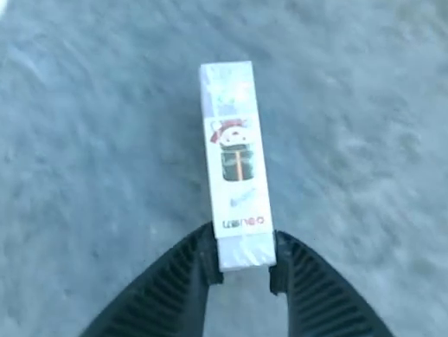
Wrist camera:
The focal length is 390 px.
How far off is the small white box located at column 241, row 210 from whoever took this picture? I'd say 11.3 centimeters.
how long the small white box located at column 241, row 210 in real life Maybe 6.0 centimeters.
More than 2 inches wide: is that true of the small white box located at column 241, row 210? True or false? False.
